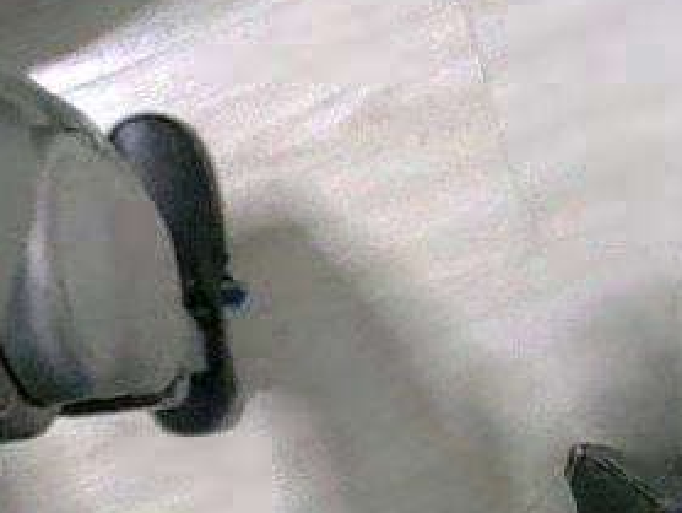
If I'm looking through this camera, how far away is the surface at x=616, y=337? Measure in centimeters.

That's 62.8 cm.

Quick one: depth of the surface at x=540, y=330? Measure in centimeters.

It's 62.3 cm away.

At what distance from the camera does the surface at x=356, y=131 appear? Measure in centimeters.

60.3 cm, roughly.

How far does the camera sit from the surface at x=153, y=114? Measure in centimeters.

Close to 56.9 cm.

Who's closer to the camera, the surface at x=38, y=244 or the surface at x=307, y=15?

It looks like the surface at x=38, y=244 is nearer.

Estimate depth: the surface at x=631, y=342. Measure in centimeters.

The surface at x=631, y=342 sits about 62.9 cm away.

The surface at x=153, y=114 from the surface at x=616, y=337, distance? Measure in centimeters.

Approximately 30.6 cm.

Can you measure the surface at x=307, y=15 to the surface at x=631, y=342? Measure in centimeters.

Roughly 27.3 cm.

